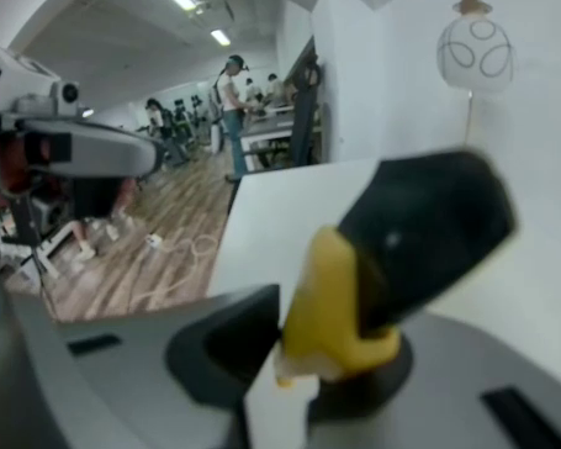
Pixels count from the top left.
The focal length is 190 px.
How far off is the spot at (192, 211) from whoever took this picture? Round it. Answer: I'd estimate 2.02 m.
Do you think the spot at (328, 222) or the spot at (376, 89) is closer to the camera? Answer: The spot at (328, 222).
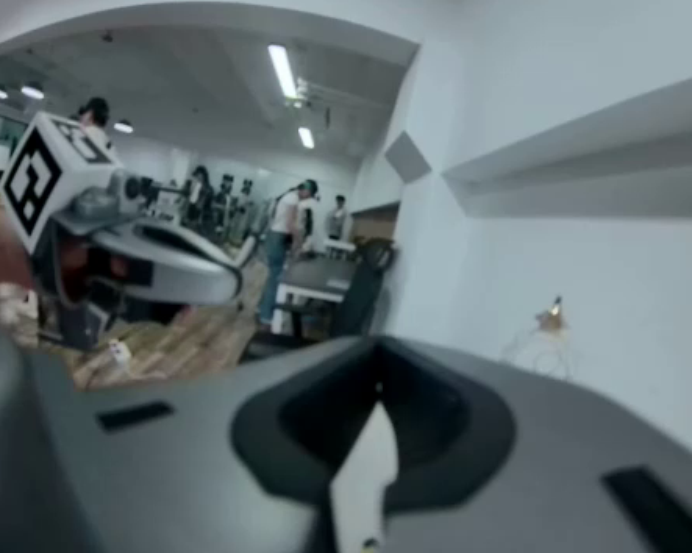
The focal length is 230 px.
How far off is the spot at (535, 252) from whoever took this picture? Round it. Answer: I'd estimate 0.49 m.
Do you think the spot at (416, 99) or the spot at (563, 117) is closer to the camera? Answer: The spot at (563, 117).
